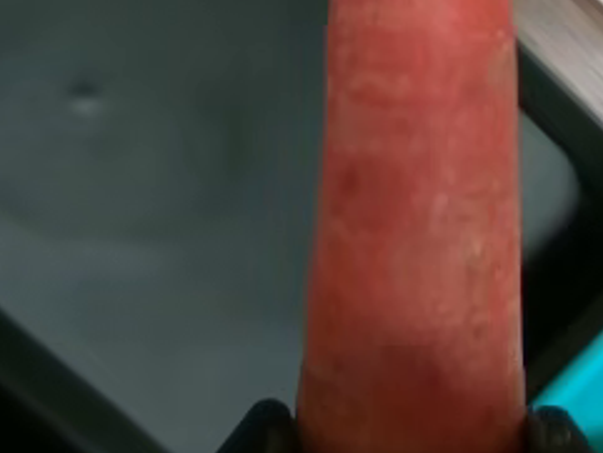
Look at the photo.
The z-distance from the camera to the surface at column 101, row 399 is 26.0 centimeters.
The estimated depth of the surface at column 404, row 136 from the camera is 8.6 centimeters.
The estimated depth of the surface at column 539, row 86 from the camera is 22.4 centimeters.
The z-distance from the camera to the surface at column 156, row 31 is 23.0 centimeters.
